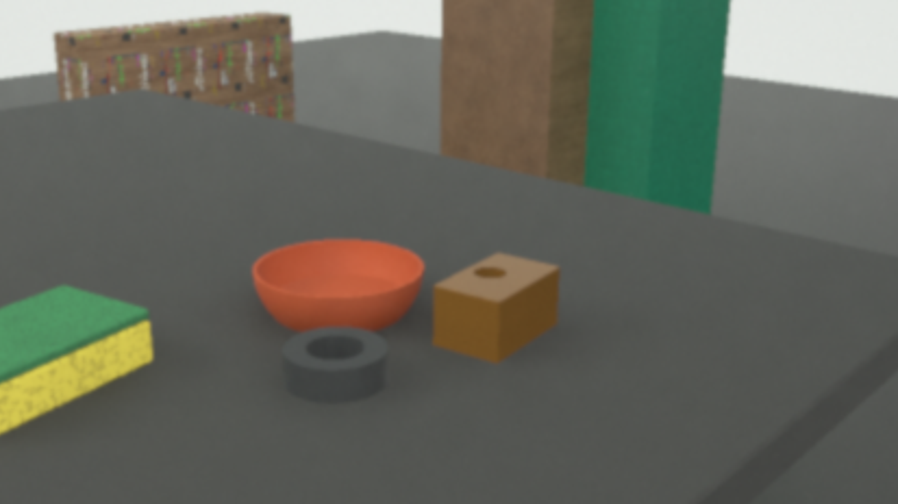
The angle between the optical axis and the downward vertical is 71°.
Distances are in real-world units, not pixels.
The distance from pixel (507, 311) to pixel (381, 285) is 12.3 cm.
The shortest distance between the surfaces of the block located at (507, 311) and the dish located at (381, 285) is 2.7 cm.
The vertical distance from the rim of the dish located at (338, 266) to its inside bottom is 2.1 cm.
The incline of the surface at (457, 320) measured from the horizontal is 90°.
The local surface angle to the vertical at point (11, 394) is 2°.
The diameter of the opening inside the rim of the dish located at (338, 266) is 10.1 cm.
